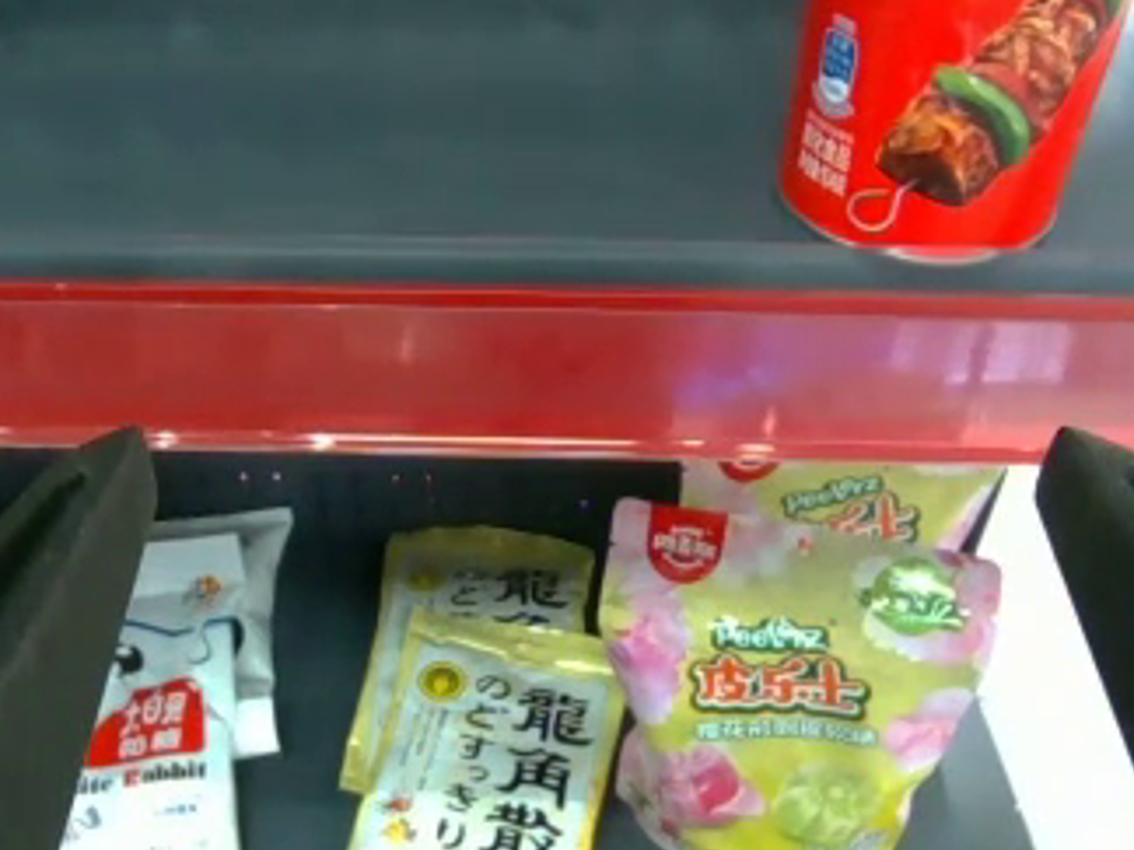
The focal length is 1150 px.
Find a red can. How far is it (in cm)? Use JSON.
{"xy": [967, 12], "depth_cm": 22.2}
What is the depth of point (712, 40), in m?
0.348
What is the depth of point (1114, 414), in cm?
27.2
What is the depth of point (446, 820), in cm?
60.6
